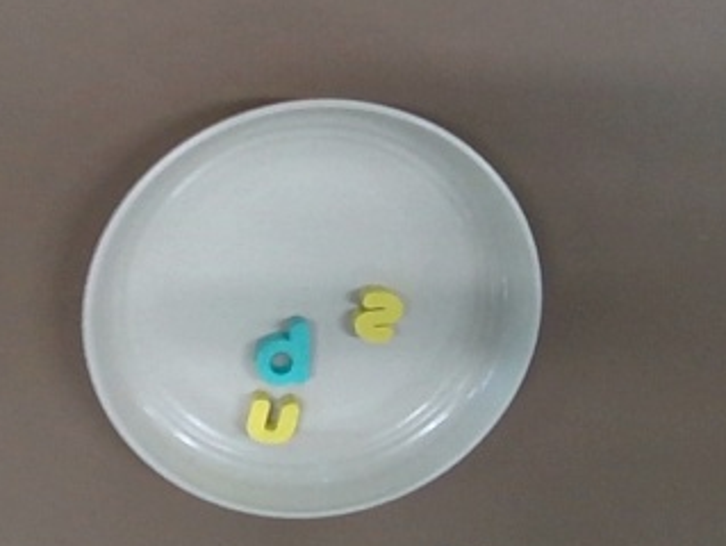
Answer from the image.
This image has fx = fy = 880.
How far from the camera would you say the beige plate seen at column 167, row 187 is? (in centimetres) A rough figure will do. 35 cm
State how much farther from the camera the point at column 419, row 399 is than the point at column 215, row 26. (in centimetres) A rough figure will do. 7 cm
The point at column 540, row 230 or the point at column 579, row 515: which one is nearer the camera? the point at column 540, row 230
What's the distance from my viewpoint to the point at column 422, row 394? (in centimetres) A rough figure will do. 42 cm
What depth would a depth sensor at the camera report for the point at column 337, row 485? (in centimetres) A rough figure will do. 43 cm
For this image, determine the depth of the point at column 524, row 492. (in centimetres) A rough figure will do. 47 cm
